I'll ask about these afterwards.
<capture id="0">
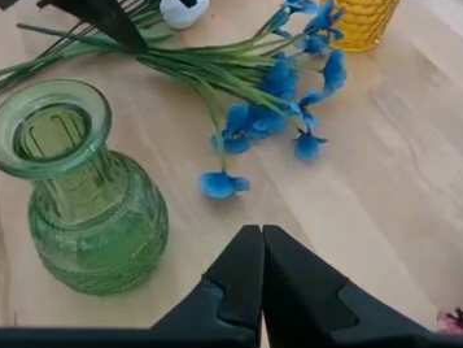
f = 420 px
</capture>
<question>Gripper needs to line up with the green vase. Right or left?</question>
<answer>left</answer>
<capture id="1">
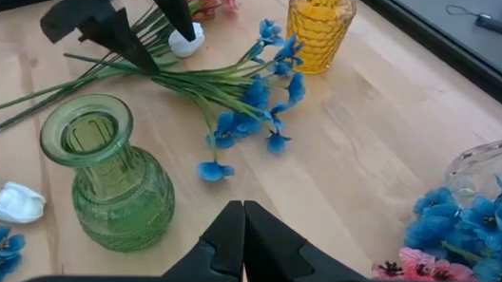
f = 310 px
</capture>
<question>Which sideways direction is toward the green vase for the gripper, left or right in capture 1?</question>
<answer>left</answer>
